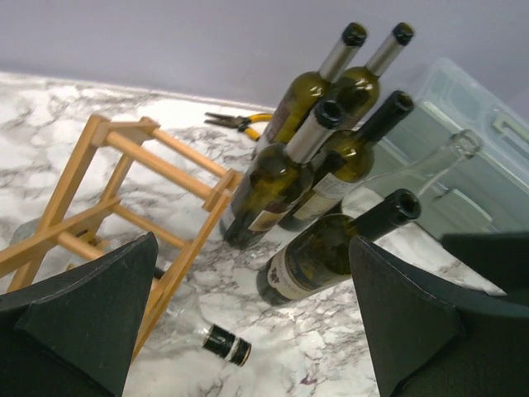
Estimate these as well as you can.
The real-world width of the black cap at (355,33) is close to 1.1 inches.
